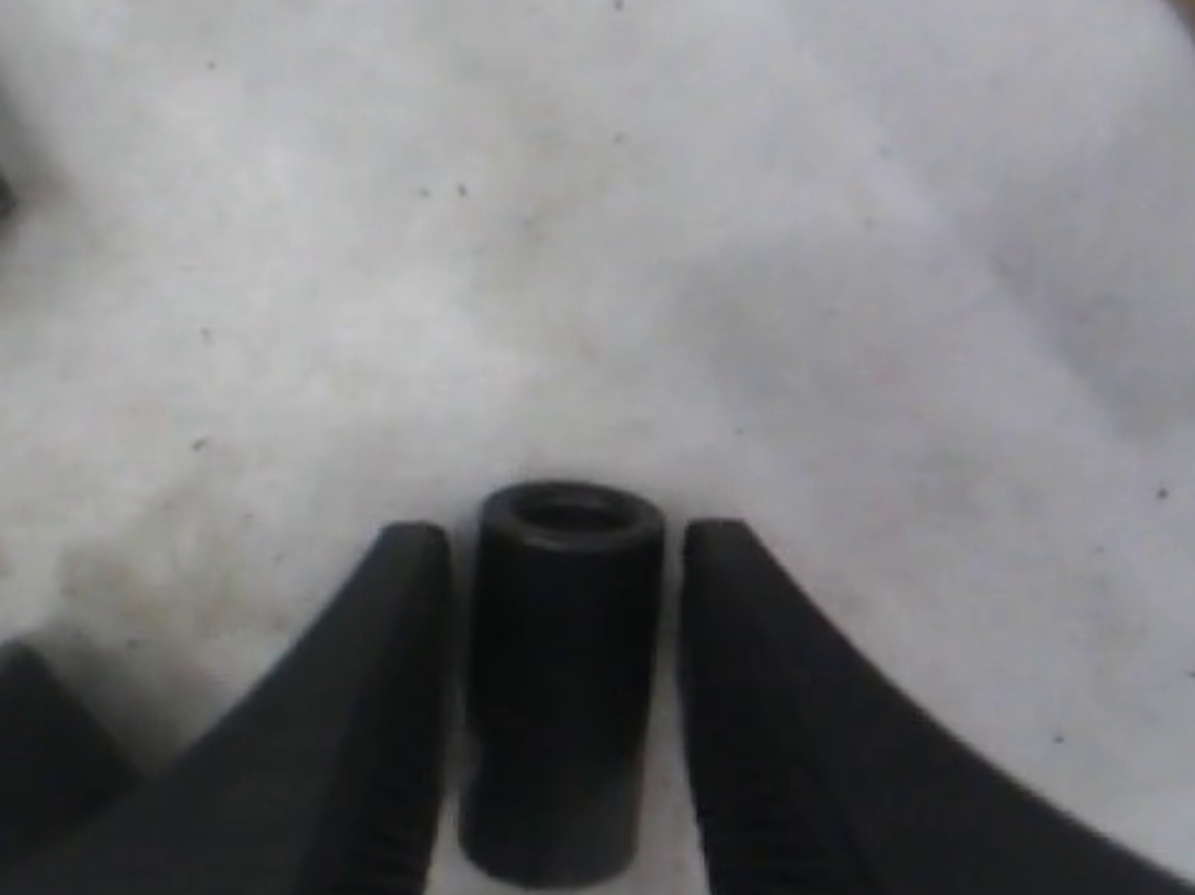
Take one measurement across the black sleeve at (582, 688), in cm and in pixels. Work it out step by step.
Physical span ≈ 1.7 cm
Opposite edges: (463, 676), (651, 696)
Span in the image = √((651 − 463)² + (696 − 676)²) = 189 px
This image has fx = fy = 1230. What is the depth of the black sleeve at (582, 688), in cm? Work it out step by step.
Depth = focal length × physical span / span in the image = 1230 × 1.7 / 189 = 11.1 cm
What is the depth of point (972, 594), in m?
0.13
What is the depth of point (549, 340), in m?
0.12
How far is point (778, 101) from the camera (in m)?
0.12
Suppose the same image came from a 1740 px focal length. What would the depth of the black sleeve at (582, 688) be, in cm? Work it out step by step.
Depth = focal length × physical span / span in the image = 1740 × 1.7 / 189 = 15.7 cm
